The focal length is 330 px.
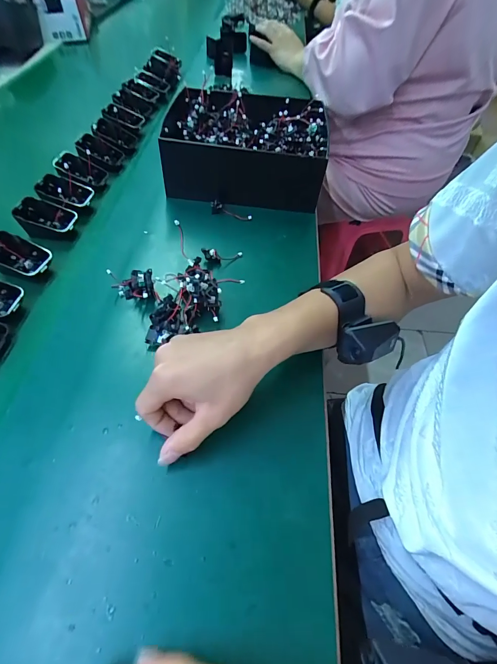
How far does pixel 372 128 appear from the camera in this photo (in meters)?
0.77

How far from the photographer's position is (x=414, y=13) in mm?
575

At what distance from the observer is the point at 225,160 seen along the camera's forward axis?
1.509 feet

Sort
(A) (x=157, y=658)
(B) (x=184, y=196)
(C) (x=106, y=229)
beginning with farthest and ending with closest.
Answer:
1. (B) (x=184, y=196)
2. (C) (x=106, y=229)
3. (A) (x=157, y=658)

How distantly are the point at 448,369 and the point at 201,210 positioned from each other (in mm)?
391

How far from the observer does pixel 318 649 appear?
230 mm

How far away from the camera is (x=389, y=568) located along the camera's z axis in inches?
13.61

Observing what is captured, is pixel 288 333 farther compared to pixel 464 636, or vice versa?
pixel 464 636

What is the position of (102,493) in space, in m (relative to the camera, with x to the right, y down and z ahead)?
(-0.121, 0.133, 0.275)

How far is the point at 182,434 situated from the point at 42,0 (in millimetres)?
1378

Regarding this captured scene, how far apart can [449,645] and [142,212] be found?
0.61 meters

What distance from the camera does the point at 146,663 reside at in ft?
0.68

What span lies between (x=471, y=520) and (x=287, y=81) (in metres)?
1.09

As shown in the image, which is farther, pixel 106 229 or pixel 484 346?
pixel 106 229

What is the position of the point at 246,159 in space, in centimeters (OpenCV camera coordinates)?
(-0.3, -23.6, 45.7)

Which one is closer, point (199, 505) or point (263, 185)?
point (199, 505)

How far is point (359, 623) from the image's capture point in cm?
30.4

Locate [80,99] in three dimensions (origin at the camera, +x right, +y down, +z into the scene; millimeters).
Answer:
(-510, -706, 1015)

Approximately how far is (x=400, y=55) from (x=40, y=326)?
0.78 m

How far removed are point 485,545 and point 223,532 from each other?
21.9 centimetres

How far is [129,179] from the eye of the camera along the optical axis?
0.53 meters

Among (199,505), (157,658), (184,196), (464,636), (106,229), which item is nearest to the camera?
(157,658)

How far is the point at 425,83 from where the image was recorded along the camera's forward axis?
699 mm
